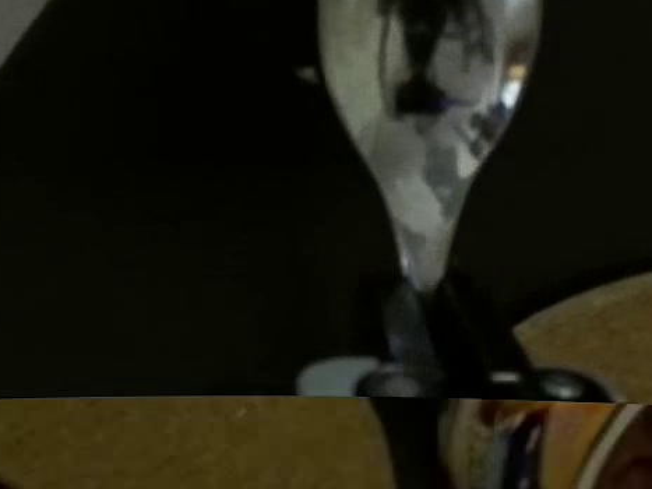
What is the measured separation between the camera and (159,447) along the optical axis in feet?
0.36

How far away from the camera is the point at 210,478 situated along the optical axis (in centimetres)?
10.8

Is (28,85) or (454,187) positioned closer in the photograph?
(454,187)

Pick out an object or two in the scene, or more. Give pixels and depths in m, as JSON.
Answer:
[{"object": "shiny metal spoon", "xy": [429, 9], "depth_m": 0.159}]

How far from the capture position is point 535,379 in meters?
0.13

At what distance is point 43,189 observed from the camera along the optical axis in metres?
0.22

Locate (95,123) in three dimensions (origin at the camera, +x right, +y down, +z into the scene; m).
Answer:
(-0.050, -0.026, 0.217)

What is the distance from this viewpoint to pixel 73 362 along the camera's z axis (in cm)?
23.4

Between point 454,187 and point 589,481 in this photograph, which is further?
point 454,187

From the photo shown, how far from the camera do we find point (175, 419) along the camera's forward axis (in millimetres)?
117

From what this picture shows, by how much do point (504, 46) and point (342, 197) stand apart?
7.6 centimetres

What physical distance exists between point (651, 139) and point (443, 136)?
90 millimetres

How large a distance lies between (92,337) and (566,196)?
112 millimetres

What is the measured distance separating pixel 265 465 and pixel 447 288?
0.192 ft

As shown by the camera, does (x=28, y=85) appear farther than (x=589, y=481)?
Yes

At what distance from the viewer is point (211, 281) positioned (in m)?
0.23

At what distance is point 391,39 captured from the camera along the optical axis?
0.16 metres

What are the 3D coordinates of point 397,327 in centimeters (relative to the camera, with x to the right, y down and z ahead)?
(1.0, 1.2, 15.0)
